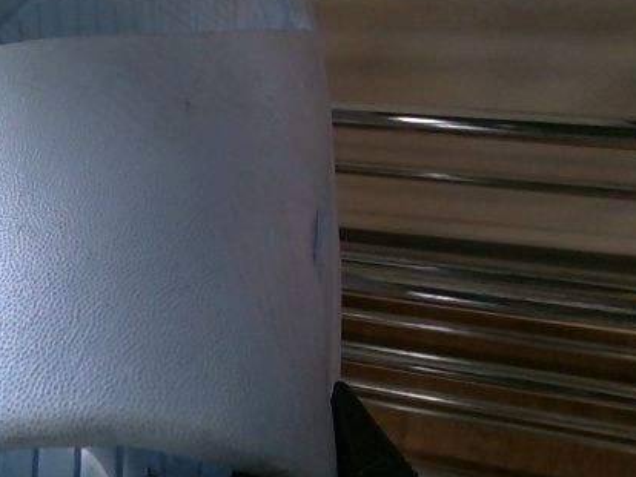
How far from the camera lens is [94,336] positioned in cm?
6.8

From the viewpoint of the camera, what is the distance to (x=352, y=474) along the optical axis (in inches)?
2.86

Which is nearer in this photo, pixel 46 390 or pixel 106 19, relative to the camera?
pixel 46 390

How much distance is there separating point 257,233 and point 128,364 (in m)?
0.025

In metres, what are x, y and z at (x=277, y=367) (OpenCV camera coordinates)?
(-0.005, 0.016, 0.075)

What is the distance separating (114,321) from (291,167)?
0.119 ft

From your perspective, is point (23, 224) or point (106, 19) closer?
point (23, 224)

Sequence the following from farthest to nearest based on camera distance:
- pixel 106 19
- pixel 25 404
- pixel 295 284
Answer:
pixel 106 19, pixel 295 284, pixel 25 404

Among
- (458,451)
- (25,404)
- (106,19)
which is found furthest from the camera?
(458,451)

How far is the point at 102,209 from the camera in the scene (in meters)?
0.077

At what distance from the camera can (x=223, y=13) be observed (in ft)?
0.422

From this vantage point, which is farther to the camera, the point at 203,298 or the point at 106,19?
the point at 106,19

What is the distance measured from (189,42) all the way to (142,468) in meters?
0.081

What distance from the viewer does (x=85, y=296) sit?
71 millimetres

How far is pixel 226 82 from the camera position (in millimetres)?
93

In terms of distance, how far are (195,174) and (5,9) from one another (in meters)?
0.073

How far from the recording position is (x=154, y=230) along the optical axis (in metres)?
0.077

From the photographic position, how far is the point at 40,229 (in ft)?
0.248

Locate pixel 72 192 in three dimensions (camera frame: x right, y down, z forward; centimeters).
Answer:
(-3.2, -0.6, 7.8)

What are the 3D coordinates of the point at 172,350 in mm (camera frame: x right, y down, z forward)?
(-17, 13, 69)

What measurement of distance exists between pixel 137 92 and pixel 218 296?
0.034m

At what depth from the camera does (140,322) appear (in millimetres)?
70

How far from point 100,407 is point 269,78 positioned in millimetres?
58
